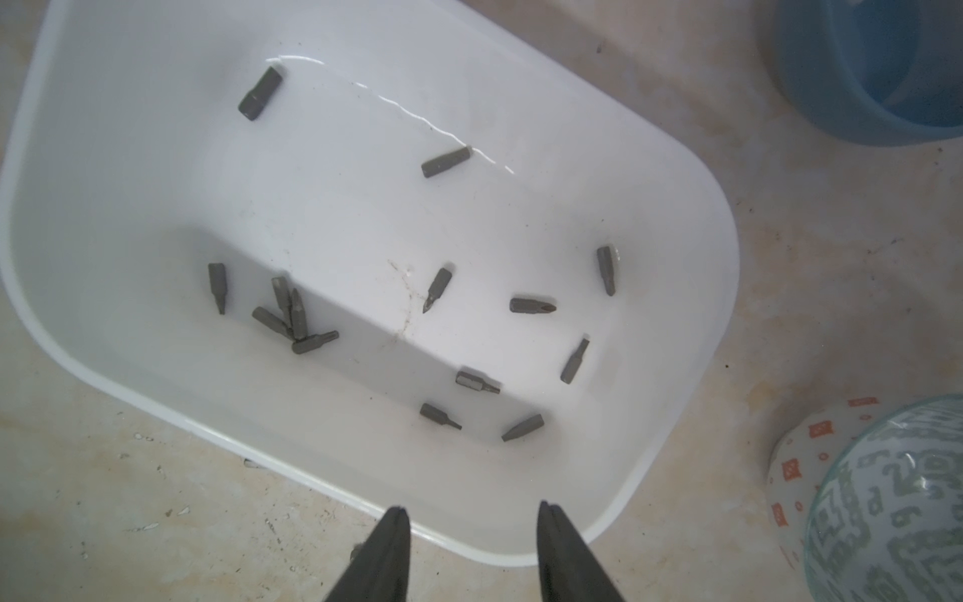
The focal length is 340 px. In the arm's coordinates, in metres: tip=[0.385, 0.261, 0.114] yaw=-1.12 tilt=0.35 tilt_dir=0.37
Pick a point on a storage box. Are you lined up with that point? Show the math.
Storage box: pixel (129, 182)
Going straight down, the gripper lands at: (472, 390)
Error right in the image ≈ -0.152 m
Error up in the image ≈ 0.098 m
Image right, in the arm's axes = (cos(yaw), sin(yaw)) = (cos(-1.12), sin(-1.12)) = (0.436, -0.900)
Image up, in the arm's axes = (-sin(yaw), cos(yaw)) = (0.900, 0.436)
Move = error right × image right + error up × image up = -0.152 × (0.436, -0.900) + 0.098 × (0.900, 0.436) = (0.022, 0.180) m
Target = tip + move = (0.385, 0.261) + (0.022, 0.180) = (0.407, 0.441) m
Distance to move = √(0.022² + 0.180²) = 0.181 m
Lined up (within 0.02 m)? 0.181 ≥ 0.02, so no
